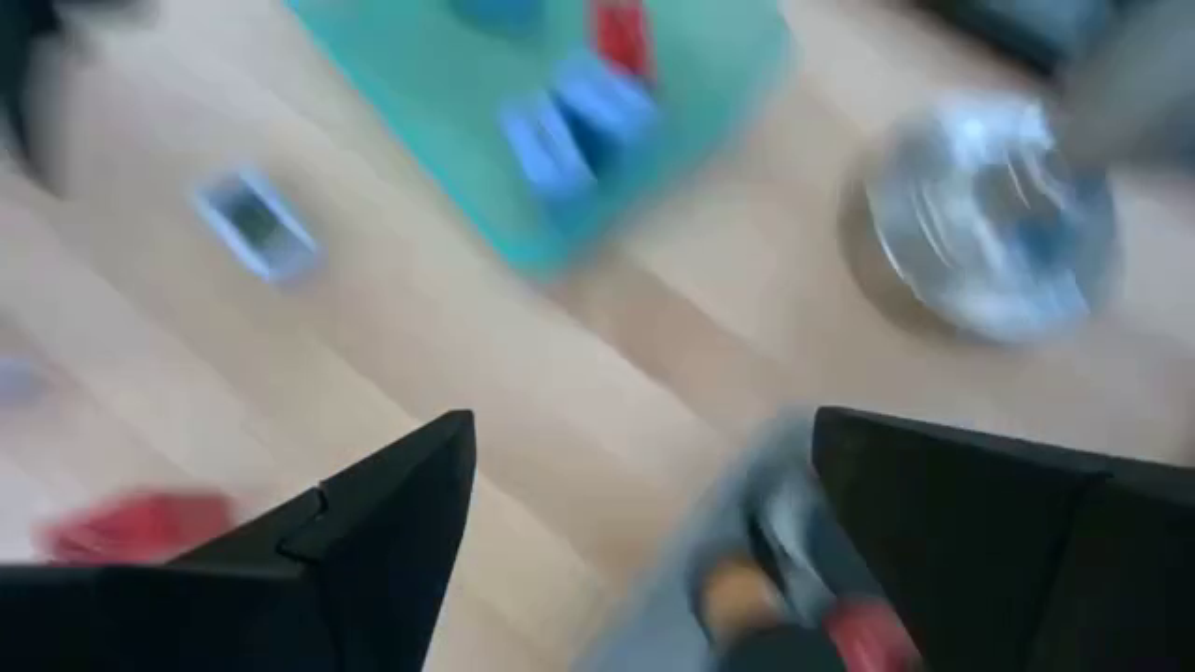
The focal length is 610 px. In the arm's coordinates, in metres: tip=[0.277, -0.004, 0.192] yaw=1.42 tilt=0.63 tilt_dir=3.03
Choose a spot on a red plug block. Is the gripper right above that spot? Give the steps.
Red plug block: pixel (628, 56)
Going straight down, the gripper lands at: (629, 479)
Offset right in the picture ≈ 0.000 m
Offset up in the picture ≈ 0.205 m
Picture right, in the arm's axes = (cos(yaw), sin(yaw)) = (cos(1.42), sin(1.42)) = (0.150, 0.989)
Picture up, in the arm's axes = (-sin(yaw), cos(yaw)) = (-0.989, 0.150)
Move = offset right * picture right + offset up * picture up = 0.000 * (0.150, 0.989) + 0.205 * (-0.989, 0.150) = (-0.203, 0.031) m
Target = tip + move = (0.277, -0.004) + (-0.203, 0.031) = (0.074, 0.027) m
Length of the move = sqrt((-0.203)^2 + 0.031^2) = 0.205 m
Lined up (within 0.02 m)? 0.205 >= 0.02, so no
